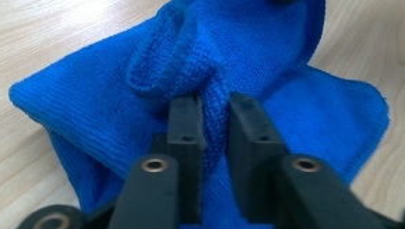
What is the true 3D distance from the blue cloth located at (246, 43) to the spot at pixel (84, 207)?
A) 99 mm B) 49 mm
A) 99 mm
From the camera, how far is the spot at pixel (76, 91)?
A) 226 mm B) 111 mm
B) 111 mm
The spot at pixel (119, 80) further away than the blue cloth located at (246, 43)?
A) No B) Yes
A) No
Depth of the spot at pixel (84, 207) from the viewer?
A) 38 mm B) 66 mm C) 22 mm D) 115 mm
D) 115 mm
